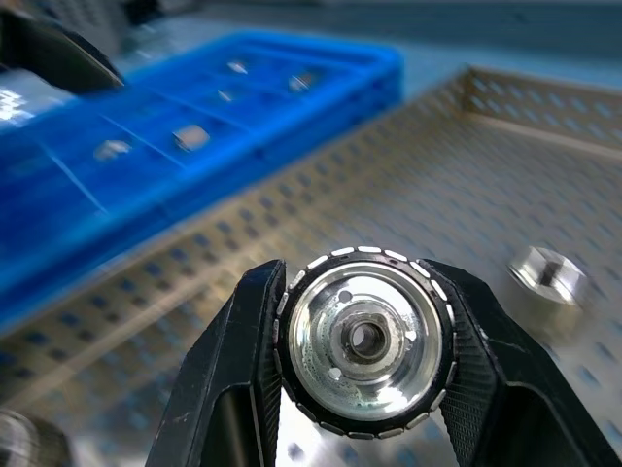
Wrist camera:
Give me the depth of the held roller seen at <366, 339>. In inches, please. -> Estimated at 3.0 in.
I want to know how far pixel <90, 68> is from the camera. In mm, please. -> 162 mm, roughly.
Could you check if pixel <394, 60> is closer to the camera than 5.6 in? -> No
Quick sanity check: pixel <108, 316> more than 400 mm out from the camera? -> No
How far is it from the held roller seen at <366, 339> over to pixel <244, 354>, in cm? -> approx 2.7 cm
